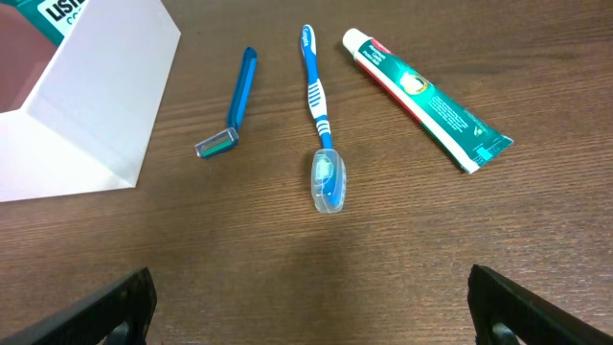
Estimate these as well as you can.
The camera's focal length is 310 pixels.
Q: Does the gripper's pointing line pass within 3.2cm of the white cap at (x=354, y=38)? Yes or no?
A: no
Q: To get the white cap at (x=354, y=38) over to the toothpaste tube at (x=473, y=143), would it have to go right or left in the image?
A: right
Q: To reach the white cap at (x=354, y=38), which vertical direction in the picture must the toothpaste tube travel?
A: up
